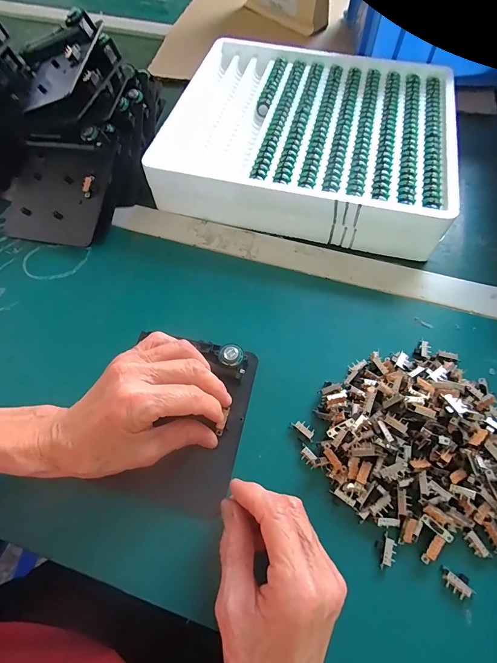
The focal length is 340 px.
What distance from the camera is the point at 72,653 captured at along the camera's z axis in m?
0.305

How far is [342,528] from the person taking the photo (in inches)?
9.67

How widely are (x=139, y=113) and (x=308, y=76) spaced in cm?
22.9

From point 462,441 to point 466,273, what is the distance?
7.73 inches

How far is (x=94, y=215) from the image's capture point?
0.368 meters

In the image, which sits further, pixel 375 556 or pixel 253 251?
pixel 253 251

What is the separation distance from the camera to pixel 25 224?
382mm

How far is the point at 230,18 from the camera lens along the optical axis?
641 mm

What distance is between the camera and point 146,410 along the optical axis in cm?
20.8

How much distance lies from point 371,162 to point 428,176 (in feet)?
0.199

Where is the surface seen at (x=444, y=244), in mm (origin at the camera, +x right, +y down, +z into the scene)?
(219, -98, 380)

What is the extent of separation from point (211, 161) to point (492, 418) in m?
0.354

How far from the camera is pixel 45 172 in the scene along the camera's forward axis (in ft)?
1.266

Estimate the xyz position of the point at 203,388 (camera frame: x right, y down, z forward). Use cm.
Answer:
(-3.3, 4.1, 24.6)

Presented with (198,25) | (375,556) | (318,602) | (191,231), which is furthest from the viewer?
(198,25)

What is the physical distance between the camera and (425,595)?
225mm

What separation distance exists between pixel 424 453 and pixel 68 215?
0.412m

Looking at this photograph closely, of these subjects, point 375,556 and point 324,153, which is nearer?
point 375,556

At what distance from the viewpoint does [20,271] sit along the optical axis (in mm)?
356

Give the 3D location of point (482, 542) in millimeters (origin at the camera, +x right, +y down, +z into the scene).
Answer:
(160, 145, 233)

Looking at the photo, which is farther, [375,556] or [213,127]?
[213,127]

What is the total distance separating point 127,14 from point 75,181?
55.3cm

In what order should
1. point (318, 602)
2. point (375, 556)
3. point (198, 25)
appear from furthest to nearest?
1. point (198, 25)
2. point (375, 556)
3. point (318, 602)
